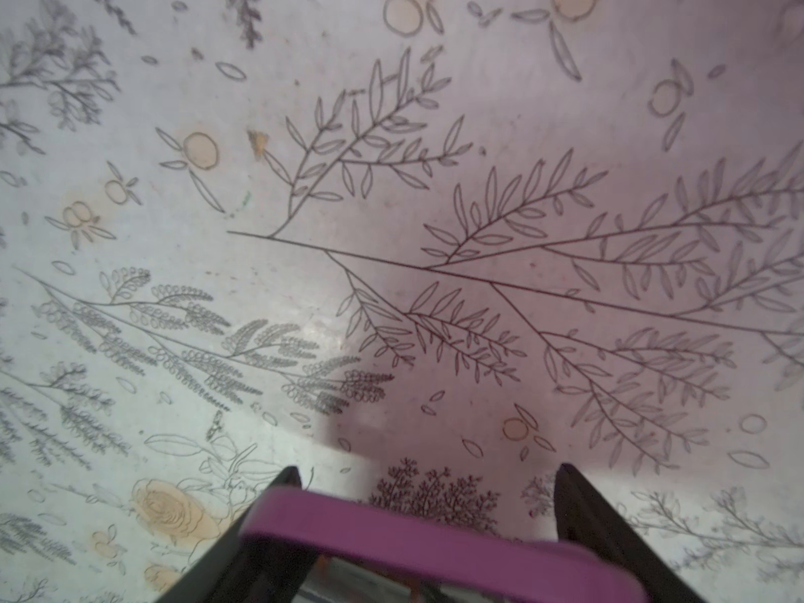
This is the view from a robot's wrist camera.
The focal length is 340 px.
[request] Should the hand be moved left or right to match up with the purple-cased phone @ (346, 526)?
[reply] Left.
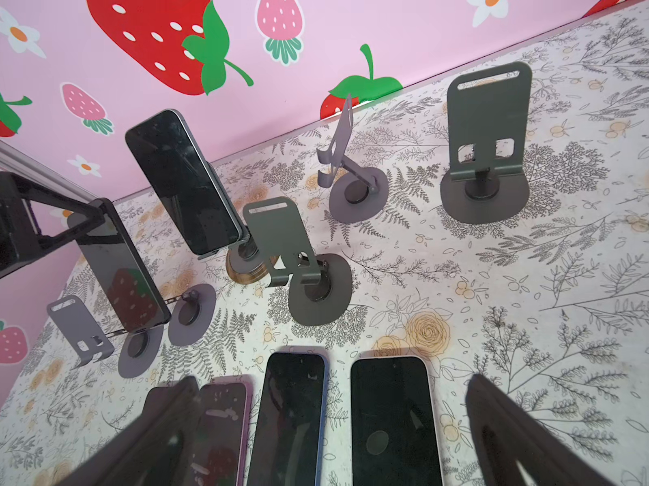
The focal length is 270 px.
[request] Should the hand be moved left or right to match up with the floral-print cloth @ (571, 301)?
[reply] Right.
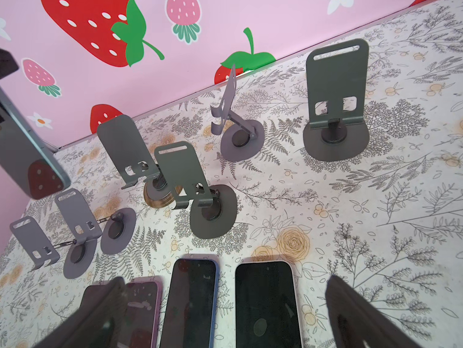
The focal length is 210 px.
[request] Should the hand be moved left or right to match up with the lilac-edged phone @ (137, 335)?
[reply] Left.
